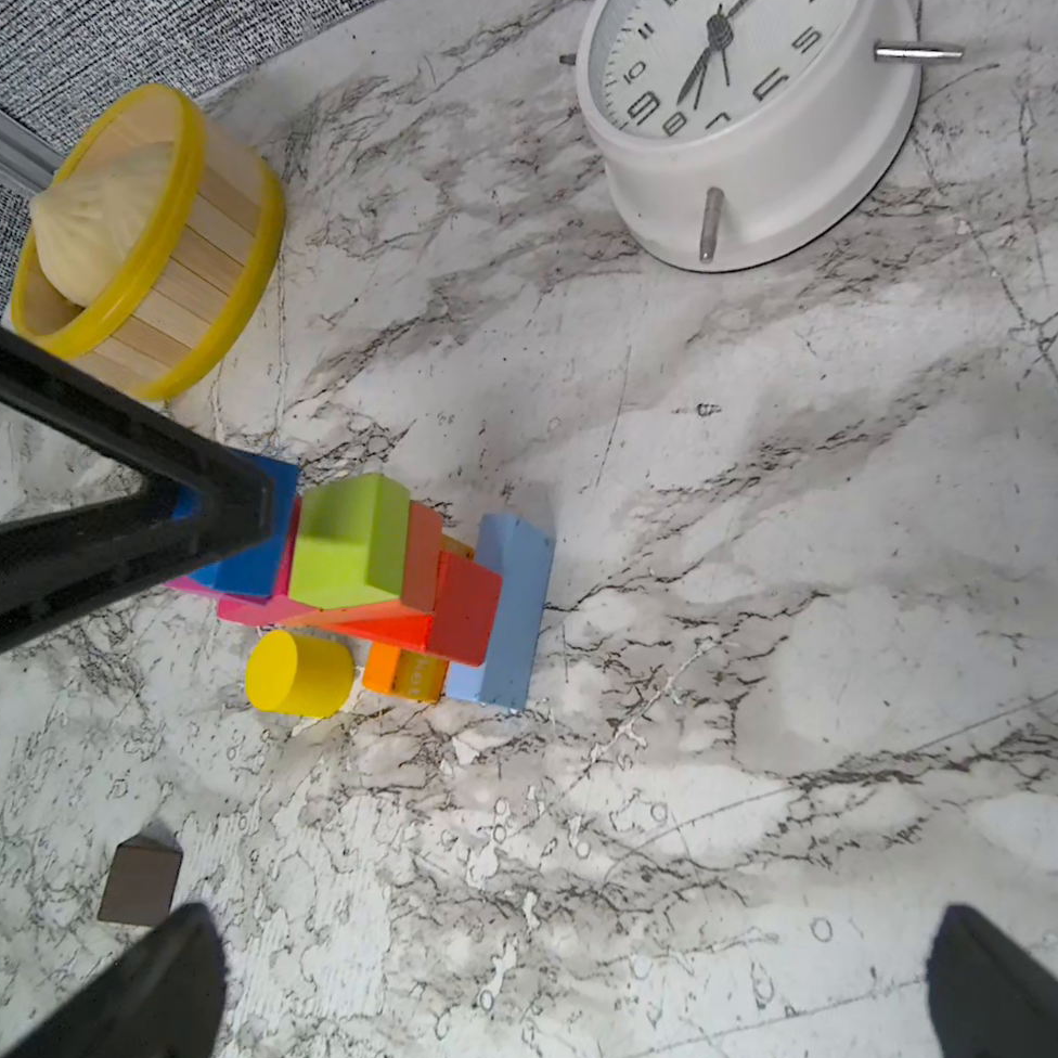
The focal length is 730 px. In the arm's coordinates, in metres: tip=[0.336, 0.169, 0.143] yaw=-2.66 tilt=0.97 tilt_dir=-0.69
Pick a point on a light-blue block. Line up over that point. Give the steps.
Light-blue block: at (517, 549)
Where the gripper would land: (804, 901)
Offset right in the image ≈ -0.078 m
Offset up in the image ≈ 0.103 m
Image right, in the arm's axes = (cos(yaw), sin(yaw)) = (cos(-2.66), sin(-2.66)) = (-0.886, -0.463)
Image up, in the arm's axes = (-sin(yaw), cos(yaw)) = (0.463, -0.886)
Move = offset right * image right + offset up * image up = -0.078 * (-0.886, -0.463) + 0.103 * (0.463, -0.886) = (0.117, -0.055) m
New position = tip + move = (0.336, 0.169) + (0.117, -0.055) = (0.453, 0.114) m
Distance to move = sqrt(0.117^2 + (-0.055)^2) = 0.129 m
Lined up already (within 0.02 m)? 0.129 >= 0.02, so no
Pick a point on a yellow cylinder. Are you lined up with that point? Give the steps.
Yellow cylinder: at (300, 671)
Where the gripper would land: (804, 901)
Offset right in the image ≈ -0.177 m
Offset up in the image ≈ 0.074 m
Image right, in the arm's axes = (cos(yaw), sin(yaw)) = (cos(-2.66), sin(-2.66)) = (-0.886, -0.463)
Image up, in the arm's axes = (-sin(yaw), cos(yaw)) = (0.463, -0.886)
Move = offset right * image right + offset up * image up = -0.177 * (-0.886, -0.463) + 0.074 * (0.463, -0.886) = (0.191, 0.016) m
New position = tip + move = (0.336, 0.169) + (0.191, 0.016) = (0.527, 0.185) m
Distance to move = sqrt(0.191^2 + 0.016^2) = 0.192 m
Lined up (within 0.02 m)? 0.192 >= 0.02, so no
